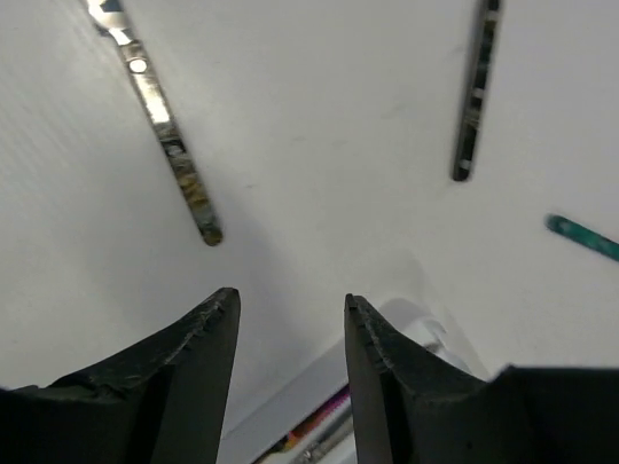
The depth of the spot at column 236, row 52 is 25.7 cm.
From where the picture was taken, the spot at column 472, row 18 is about 29.6 cm away.
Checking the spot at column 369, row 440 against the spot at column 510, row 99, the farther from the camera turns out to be the spot at column 510, row 99.
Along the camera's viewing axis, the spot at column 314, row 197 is 28.5 cm out.
